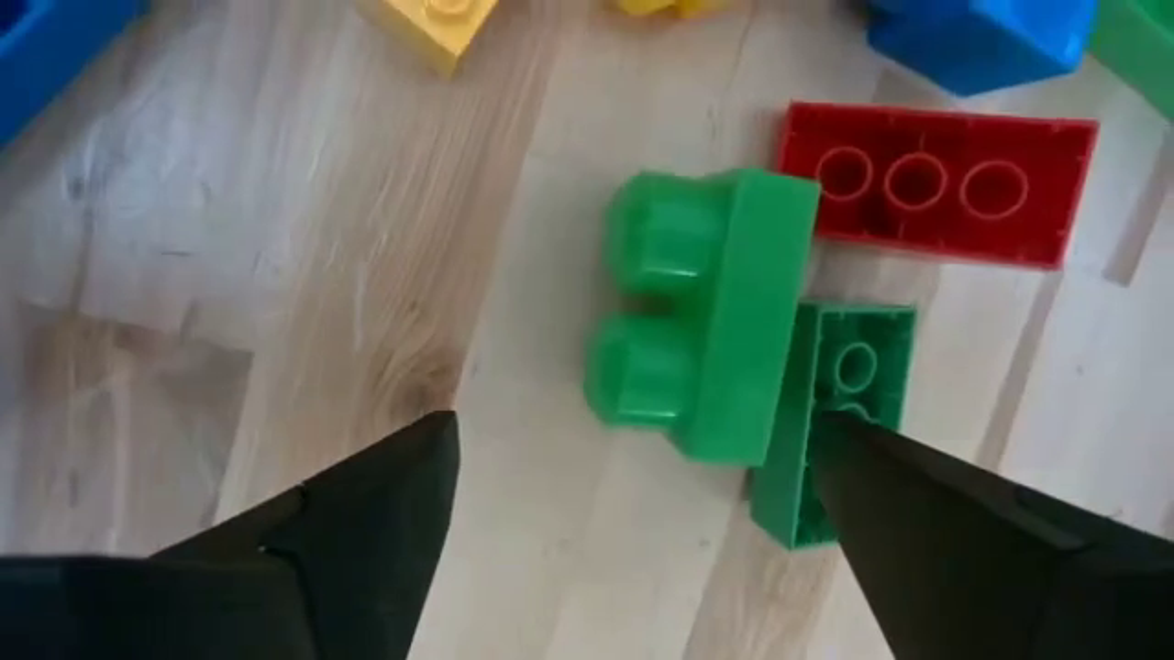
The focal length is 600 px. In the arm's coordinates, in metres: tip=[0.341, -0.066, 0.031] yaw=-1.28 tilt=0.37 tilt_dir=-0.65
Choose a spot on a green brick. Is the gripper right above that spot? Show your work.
Green brick: pixel (707, 314)
Spot straight below the gripper: (603, 407)
Offset right in the picture ≈ 0.020 m
Offset up in the picture ≈ 0.021 m
Picture right, in the arm's axes = (cos(yaw), sin(yaw)) = (cos(-1.28), sin(-1.28)) = (0.287, -0.958)
Picture up, in the arm's axes = (-sin(yaw), cos(yaw)) = (0.958, 0.287)
Move = offset right × picture right + offset up × picture up = 0.020 × (0.287, -0.958) + 0.021 × (0.958, 0.287) = (0.026, -0.013) m
Target = tip + move = (0.341, -0.066) + (0.026, -0.013) = (0.367, -0.079) m
Distance to move = √(0.026² + (-0.013)²) = 0.029 m
Lined up (within 0.02 m)? 0.029 ≥ 0.02, so no
